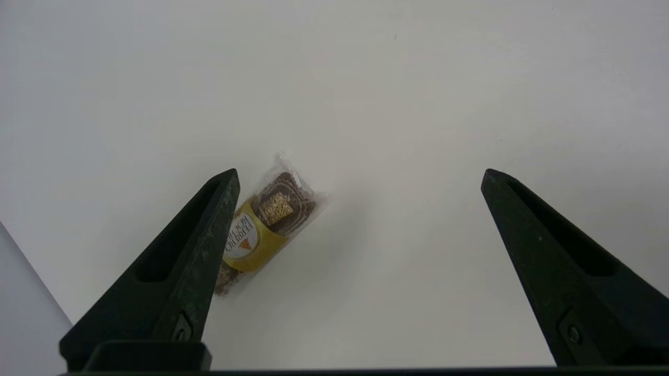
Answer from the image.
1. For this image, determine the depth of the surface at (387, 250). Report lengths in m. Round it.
Maybe 0.26 m.
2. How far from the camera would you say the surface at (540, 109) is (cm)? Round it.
23 cm or so.
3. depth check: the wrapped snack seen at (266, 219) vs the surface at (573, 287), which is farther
I'd go with the wrapped snack seen at (266, 219).
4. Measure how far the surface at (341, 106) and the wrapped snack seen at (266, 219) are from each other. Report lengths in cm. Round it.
Roughly 10 cm.
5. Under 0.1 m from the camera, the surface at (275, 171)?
no
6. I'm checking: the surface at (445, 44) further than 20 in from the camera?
no
